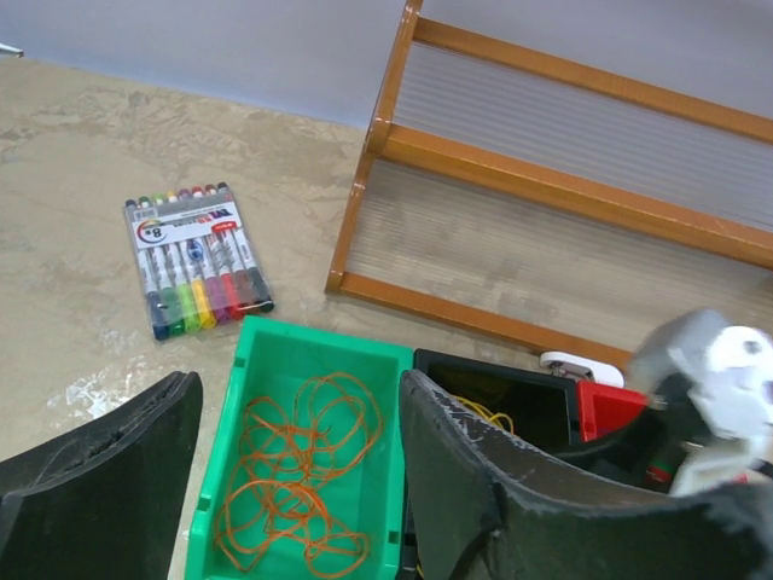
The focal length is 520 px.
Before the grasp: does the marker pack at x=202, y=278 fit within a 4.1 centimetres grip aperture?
No.
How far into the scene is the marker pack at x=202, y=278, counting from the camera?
That's 44.2 centimetres.
